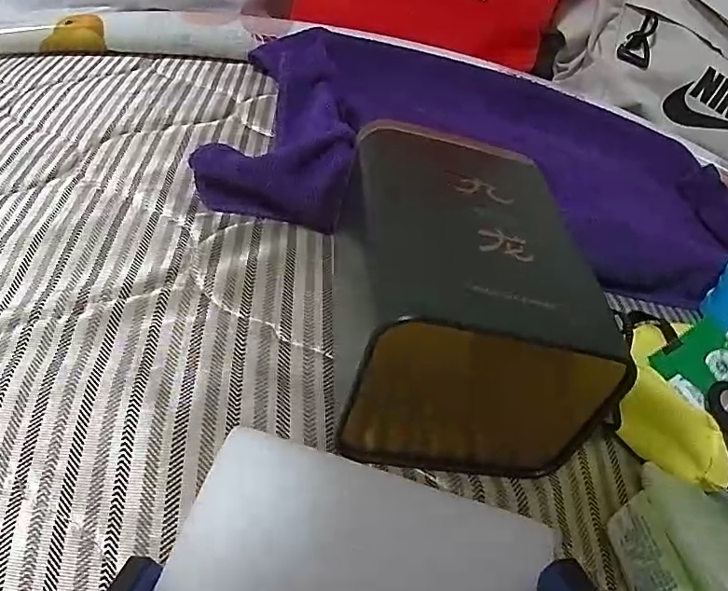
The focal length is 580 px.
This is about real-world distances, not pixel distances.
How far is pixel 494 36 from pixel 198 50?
258 mm

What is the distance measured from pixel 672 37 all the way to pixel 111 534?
593mm

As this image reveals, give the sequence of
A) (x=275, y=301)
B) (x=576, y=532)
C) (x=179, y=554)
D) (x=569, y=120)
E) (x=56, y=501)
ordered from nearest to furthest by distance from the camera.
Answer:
(x=179, y=554) < (x=56, y=501) < (x=576, y=532) < (x=275, y=301) < (x=569, y=120)

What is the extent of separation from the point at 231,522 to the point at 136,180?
211mm

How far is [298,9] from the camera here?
0.457 metres

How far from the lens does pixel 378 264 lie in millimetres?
155

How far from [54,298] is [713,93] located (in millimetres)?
587

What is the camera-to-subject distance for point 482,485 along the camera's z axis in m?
0.179

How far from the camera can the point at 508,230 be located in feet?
0.586

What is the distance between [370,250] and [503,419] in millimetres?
63

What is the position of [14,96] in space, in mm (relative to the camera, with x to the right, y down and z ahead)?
(-229, -147, 319)

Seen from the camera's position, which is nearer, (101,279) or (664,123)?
(101,279)

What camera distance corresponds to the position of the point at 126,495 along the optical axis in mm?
148

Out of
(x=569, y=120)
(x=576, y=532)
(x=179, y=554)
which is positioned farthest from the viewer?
(x=569, y=120)

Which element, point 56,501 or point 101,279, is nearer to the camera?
point 56,501

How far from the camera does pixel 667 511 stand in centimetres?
15.6

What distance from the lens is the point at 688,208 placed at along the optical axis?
1.388ft

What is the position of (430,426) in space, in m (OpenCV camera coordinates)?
(0.020, 0.038, 0.165)

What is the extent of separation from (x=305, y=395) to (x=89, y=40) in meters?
0.342

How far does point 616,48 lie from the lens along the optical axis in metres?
0.478

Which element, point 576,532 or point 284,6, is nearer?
point 576,532

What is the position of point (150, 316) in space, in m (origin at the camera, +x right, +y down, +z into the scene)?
(-0.079, 0.006, 0.202)

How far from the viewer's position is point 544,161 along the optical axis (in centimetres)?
38.9
